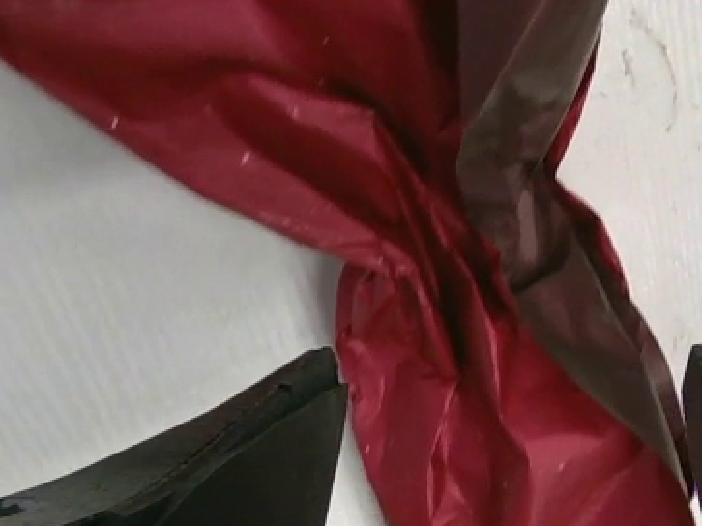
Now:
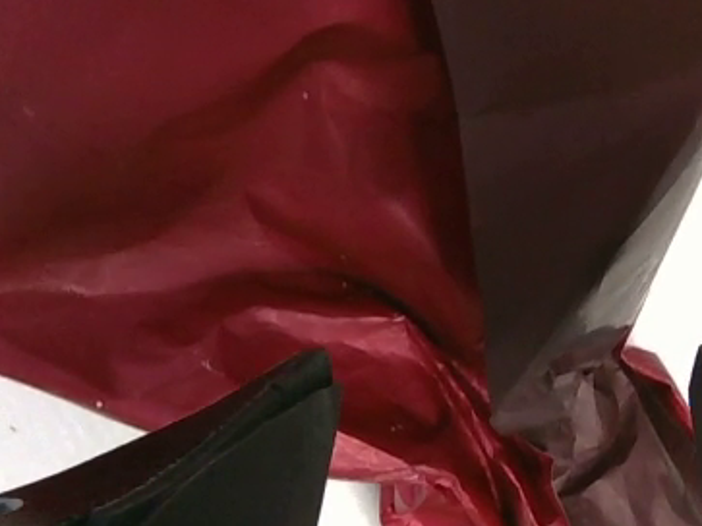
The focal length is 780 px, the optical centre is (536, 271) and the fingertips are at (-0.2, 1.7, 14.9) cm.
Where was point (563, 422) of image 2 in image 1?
[511, 217]
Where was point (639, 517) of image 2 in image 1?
[574, 323]
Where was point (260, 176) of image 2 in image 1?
out of view
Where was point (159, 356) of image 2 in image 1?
[165, 98]
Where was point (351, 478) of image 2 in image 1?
[316, 246]
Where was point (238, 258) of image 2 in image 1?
[236, 28]
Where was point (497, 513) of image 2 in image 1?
[447, 323]
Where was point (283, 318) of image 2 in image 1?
[271, 90]
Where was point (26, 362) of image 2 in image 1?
[49, 74]
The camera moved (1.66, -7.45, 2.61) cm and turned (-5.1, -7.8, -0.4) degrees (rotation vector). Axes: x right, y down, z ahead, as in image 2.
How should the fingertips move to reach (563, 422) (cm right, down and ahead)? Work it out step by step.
Match in image 1: (511, 217)
Lens distortion: small
Without the rotation = (511, 217) rotated by (5.1, 7.8, 0.4) degrees = (618, 146)
Parallax in y = 146 - 422 = -276 px
Pixels from centre = 146 - 271 = -125 px
Depth = (focal length × move down - pixels from centre × move ahead) / parallax = (780 × (-7.45) - (-125) × 2.61) / (-276) = (-5811 - (-326.25)) / (-276) = -5484.75 / (-276) = 19.9 cm
Right of the camera = (x - centre x) × depth / focal length = (563 - 536) × 19.9 / 780 = 0.7 cm
Down from the camera = (y - centre y) × depth / focal length = (422 - 271) × 19.9 / 780 = 3.9 cm
From the fingertips = (right, down, depth) - fingertips = (0.7, 3.9, 19.9) - (-0.2, 1.7, 14.9) = (0.9, 2.2, 5.0) cm
Between the fingers? no
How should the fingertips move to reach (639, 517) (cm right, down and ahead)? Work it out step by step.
Match in image 1: (574, 323)
Lens distortion: small
Without the rotation = (574, 323) rotated by (5.1, 7.8, 0.4) degrees = (682, 254)
Parallax in y = 254 - 517 = -263 px
Pixels from centre = 254 - 271 = -17 px
Depth = (focal length × move down - pixels from centre × move ahead) / parallax = (780 × (-7.45) - (-17) × 2.61) / (-263) = (-5811 - (-44.37)) / (-263) = -5766.63 / (-263) = 21.9 cm
Right of the camera = (x - centre x) × depth / focal length = (639 - 536) × 21.9 / 780 = 2.9 cm
Down from the camera = (y - centre y) × depth / focal length = (517 - 271) × 21.9 / 780 = 6.9 cm
From the fingertips = (right, down, depth) - fingertips = (2.9, 6.9, 21.9) - (-0.2, 1.7, 14.9) = (3.1, 5.2, 7.0) cm
Between the fingers? no
